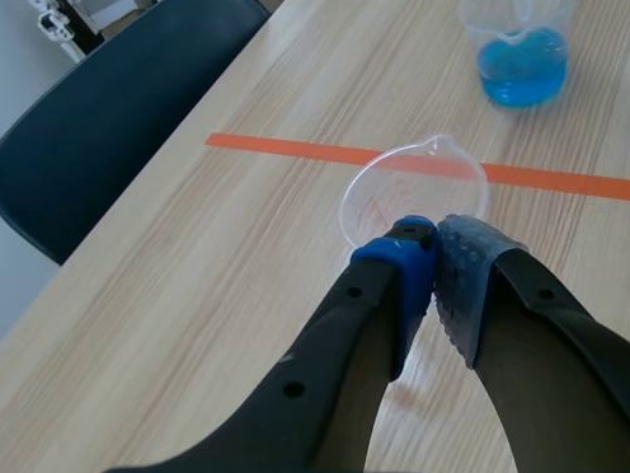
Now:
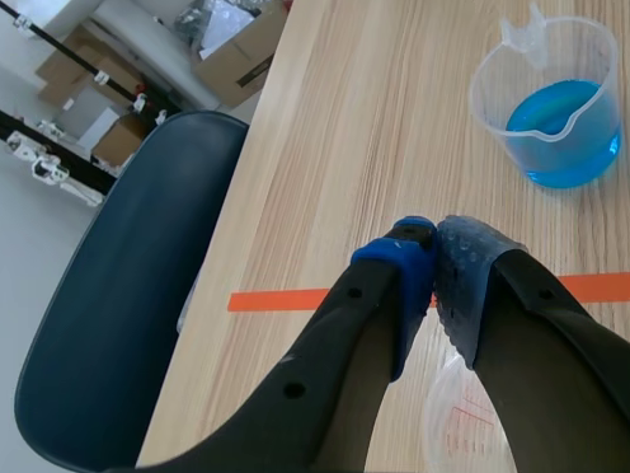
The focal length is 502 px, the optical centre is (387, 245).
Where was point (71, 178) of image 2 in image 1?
[73, 42]
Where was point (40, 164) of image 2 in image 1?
[48, 17]
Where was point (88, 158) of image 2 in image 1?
[95, 32]
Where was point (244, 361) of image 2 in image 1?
[207, 181]
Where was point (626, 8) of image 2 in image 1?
[604, 0]
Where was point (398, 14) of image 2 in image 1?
out of view
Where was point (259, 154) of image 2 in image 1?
[273, 37]
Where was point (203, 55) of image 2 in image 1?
out of view
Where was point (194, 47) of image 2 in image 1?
out of view
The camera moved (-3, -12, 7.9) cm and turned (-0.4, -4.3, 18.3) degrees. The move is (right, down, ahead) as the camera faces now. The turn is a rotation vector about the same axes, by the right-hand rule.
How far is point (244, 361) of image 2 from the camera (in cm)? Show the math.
In image 1: (207, 181)
Lens distortion: small
Without the rotation = (207, 181) rotated by (0.4, 4.3, -18.3) degrees = (237, 232)
Parallax in y = 232 - 361 = -129 px
Pixels from centre = 232 - 245 = -13 px
Depth = (focal length · move down - pixels from centre · move ahead) / parallax = (502 · (-12) - (-13) · 7.9) / (-129) = (-6024 - (-102.7)) / (-129) = -5921.3 / (-129) = 45.9 cm
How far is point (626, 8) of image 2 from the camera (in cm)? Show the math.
In image 1: (604, 0)
Lens distortion: small
Without the rotation = (604, 0) rotated by (0.4, 4.3, -18.3) degrees = (558, -76)
Parallax in y = -76 - 8 = -84 px
Pixels from centre = -76 - 245 = -321 px
Depth = (focal length · move down - pixels from centre · move ahead) / parallax = (502 · (-12) - (-321) · 7.9) / (-84) = (-6024 - (-2535.9)) / (-84) = -3488.1 / (-84) = 41.5 cm
